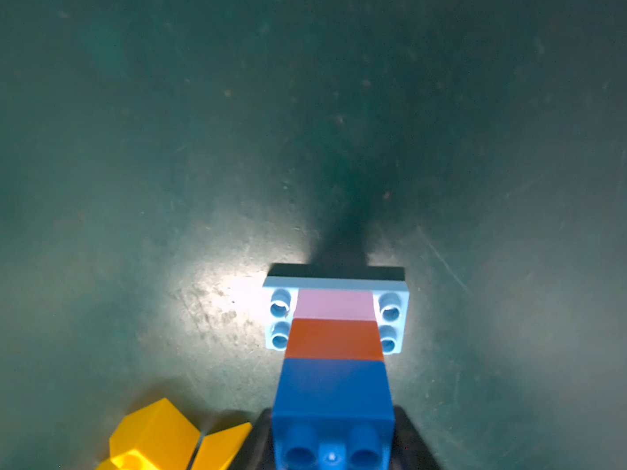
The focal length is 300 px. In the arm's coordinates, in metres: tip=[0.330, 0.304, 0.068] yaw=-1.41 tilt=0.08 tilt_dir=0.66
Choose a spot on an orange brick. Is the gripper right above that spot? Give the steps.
Orange brick: pixel (319, 338)
Spot straight below the gripper: (323, 429)
Error right in the image ≈ -0.002 m
Error up in the image ≈ 0.021 m
Image right, in the arm's axes = (cos(yaw), sin(yaw)) = (cos(-1.41), sin(-1.41)) = (0.160, -0.987)
Image up, in the arm's axes = (-sin(yaw), cos(yaw)) = (0.987, 0.160)
Move = error right × image right + error up × image up = -0.002 × (0.160, -0.987) + 0.021 × (0.987, 0.160) = (0.020, 0.005) m
Target = tip + move = (0.330, 0.304) + (0.020, 0.005) = (0.350, 0.309) m
Distance to move = √(0.020² + 0.005²) = 0.021 m
Lined up (within 0.02 m)? 0.021 ≥ 0.02, so no
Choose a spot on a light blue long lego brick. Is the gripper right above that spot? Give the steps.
Light blue long lego brick: pixel (390, 292)
Spot straight below the gripper: (323, 429)
Error right in the image ≈ 0.027 m
Error up in the image ≈ 0.022 m
Image right, in the arm's axes = (cos(yaw), sin(yaw)) = (cos(-1.41), sin(-1.41)) = (0.160, -0.987)
Image up, in the arm's axes = (-sin(yaw), cos(yaw)) = (0.987, 0.160)
Move = error right × image right + error up × image up = 0.027 × (0.160, -0.987) + 0.022 × (0.987, 0.160) = (0.026, -0.023) m
Target = tip + move = (0.330, 0.304) + (0.026, -0.023) = (0.356, 0.281) m
Distance to move = √(0.026² + (-0.023)²) = 0.035 m
Lined up (within 0.02 m)? 0.035 ≥ 0.02, so no
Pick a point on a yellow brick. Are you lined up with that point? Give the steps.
Yellow brick: pixel (154, 438)
Spot straight below the gripper: (323, 429)
Error right in the image ≈ -0.089 m
Error up in the image ≈ -0.056 m
Image right, in the arm's axes = (cos(yaw), sin(yaw)) = (cos(-1.41), sin(-1.41)) = (0.160, -0.987)
Image up, in the arm's axes = (-sin(yaw), cos(yaw)) = (0.987, 0.160)
Move = error right × image right + error up × image up = -0.089 × (0.160, -0.987) + (-0.056) × (0.987, 0.160) = (-0.070, 0.079) m
Target = tip + move = (0.330, 0.304) + (-0.070, 0.079) = (0.260, 0.383) m
Distance to move = √((-0.070)² + 0.079²) = 0.106 m
Lined up (within 0.02 m)? 0.106 ≥ 0.02, so no
